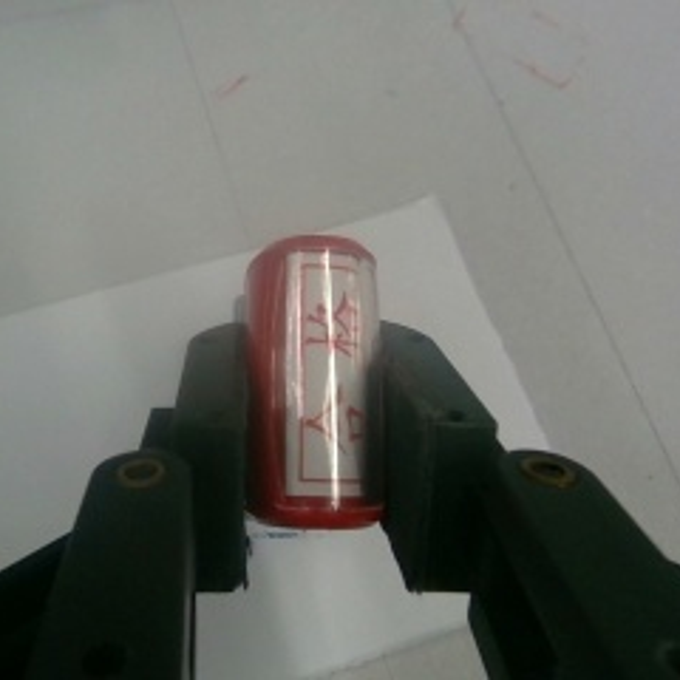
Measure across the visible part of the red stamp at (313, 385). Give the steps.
Actual size: about 4.5 cm
Endpoints: (309, 236), (318, 527)
Apparent size = sqrt((318 - 309)^2 + (527 - 236)^2) = 291 px
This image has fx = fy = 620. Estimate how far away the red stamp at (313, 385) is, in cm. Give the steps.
Distance from the camera = focal length * actual size / apparent size = 620 * 4.5 / 291 = 9.6 cm
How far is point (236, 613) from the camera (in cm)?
14.3
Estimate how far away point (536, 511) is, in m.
0.06
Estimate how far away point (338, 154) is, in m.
0.18
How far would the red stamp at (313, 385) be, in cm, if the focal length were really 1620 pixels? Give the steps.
Distance from the camera = focal length * actual size / apparent size = 1620 * 4.5 / 291 = 25.1 cm
